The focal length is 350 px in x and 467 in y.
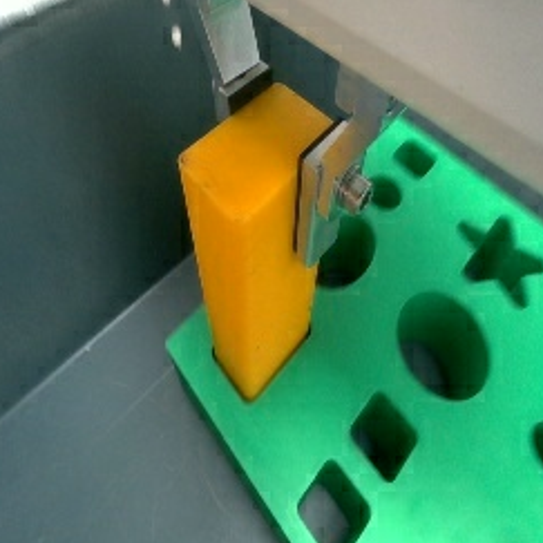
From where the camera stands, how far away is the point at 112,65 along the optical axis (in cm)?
20.6

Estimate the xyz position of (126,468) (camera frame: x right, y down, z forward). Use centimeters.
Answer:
(-9.2, 9.4, 21.6)

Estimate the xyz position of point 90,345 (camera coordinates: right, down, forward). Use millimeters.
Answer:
(-133, 41, 252)

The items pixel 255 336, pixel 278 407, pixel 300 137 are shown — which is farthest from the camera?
pixel 278 407

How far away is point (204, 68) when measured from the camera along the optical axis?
0.246 metres

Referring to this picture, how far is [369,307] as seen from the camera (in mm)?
212

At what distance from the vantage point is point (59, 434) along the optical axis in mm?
224

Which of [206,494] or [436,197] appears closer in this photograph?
[206,494]

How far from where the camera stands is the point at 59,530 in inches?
7.90

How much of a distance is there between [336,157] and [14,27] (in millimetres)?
174

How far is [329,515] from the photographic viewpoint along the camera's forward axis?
8.02 inches

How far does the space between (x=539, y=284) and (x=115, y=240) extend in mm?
280

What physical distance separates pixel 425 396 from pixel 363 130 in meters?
0.128

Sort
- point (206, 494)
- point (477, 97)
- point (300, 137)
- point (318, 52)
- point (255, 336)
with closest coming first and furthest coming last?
point (477, 97) → point (300, 137) → point (255, 336) → point (206, 494) → point (318, 52)

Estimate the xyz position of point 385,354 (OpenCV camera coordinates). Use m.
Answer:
(0.065, 0.035, 0.199)

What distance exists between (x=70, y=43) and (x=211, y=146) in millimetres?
123

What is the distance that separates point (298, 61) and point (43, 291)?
232 millimetres

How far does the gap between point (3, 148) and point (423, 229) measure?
0.256m

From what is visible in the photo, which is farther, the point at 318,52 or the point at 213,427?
the point at 318,52

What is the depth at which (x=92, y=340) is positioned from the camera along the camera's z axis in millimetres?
253

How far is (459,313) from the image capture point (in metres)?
0.218

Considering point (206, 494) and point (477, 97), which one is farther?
point (206, 494)

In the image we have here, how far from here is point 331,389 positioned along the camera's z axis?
18.9 centimetres
